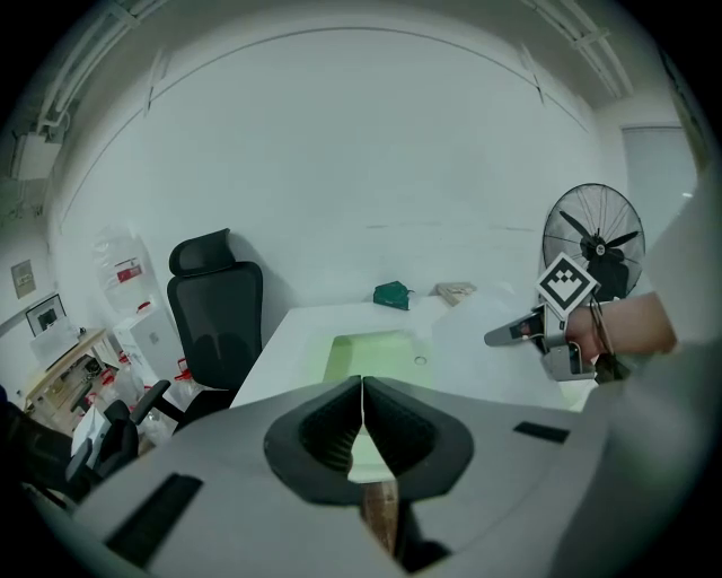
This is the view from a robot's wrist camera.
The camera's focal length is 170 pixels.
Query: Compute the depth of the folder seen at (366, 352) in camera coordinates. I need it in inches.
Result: roughly 17.6 inches
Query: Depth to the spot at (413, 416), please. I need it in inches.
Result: roughly 2.4 inches
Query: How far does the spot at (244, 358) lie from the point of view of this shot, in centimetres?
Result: roughly 63.8 centimetres
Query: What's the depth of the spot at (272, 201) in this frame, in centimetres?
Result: roughly 60.7 centimetres
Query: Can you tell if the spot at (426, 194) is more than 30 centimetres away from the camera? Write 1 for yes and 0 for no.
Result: 1
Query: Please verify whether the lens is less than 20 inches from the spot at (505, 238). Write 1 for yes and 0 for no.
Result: 0
